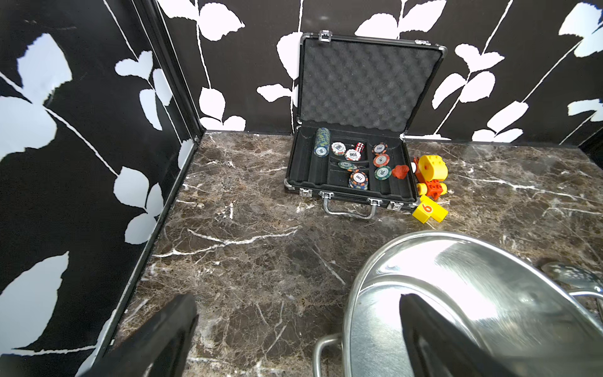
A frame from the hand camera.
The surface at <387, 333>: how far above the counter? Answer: It's 0.0 cm up.
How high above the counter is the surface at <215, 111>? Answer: It's 4.2 cm up.
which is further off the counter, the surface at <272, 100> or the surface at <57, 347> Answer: The surface at <272, 100> is higher.
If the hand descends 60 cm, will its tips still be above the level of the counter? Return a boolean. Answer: false
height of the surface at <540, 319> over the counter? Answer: Its height is 13.1 cm.
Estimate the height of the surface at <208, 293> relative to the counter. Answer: Its height is 0.0 cm.
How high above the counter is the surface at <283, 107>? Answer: It's 6.6 cm up.
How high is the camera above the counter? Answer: The camera is at 40.3 cm.
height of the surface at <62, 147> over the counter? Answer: Its height is 19.2 cm.
